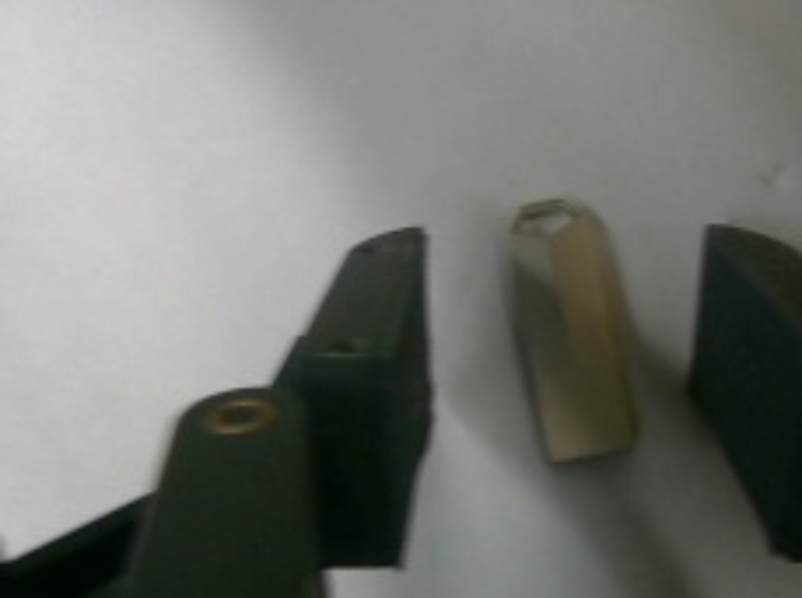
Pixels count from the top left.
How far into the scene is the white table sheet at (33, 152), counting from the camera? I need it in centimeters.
14

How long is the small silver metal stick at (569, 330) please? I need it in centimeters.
4

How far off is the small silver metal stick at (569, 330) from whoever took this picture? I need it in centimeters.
11

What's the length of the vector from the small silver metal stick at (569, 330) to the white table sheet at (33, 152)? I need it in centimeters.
10

